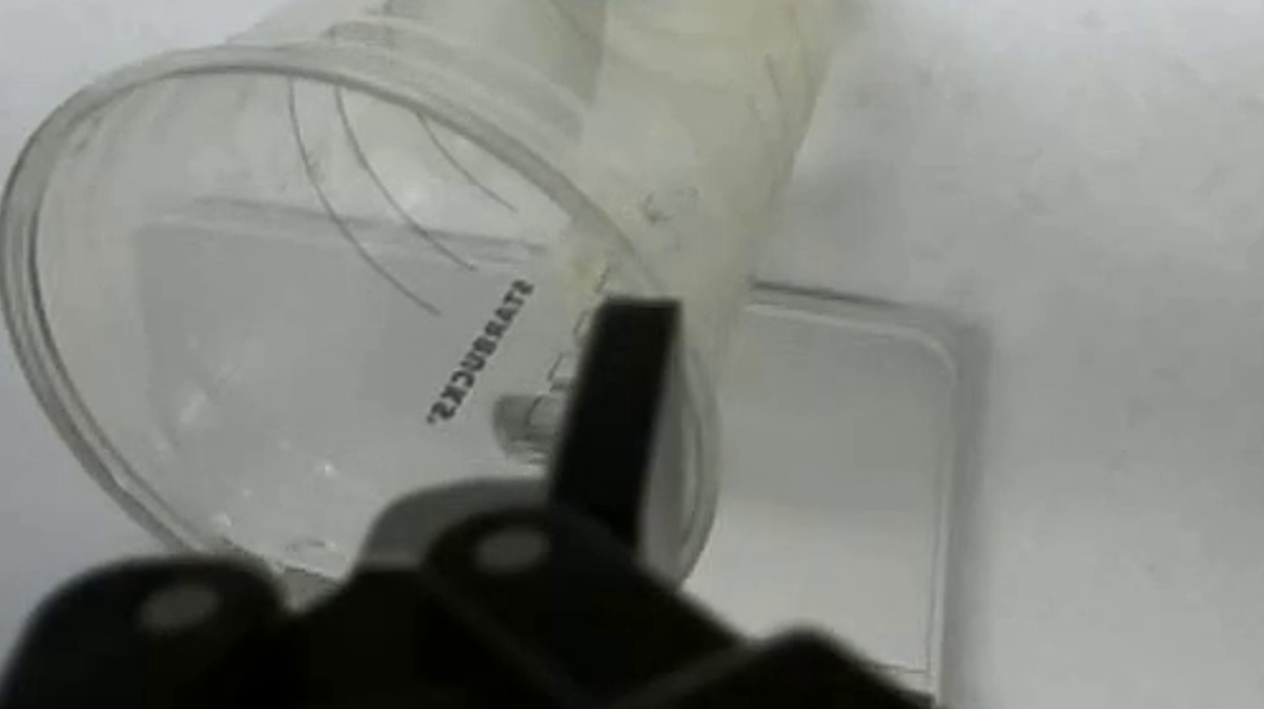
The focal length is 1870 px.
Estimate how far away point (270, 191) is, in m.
0.257
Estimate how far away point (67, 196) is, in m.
0.256
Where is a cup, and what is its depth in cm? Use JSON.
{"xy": [331, 212], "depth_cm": 26.1}
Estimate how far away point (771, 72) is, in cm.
28.9
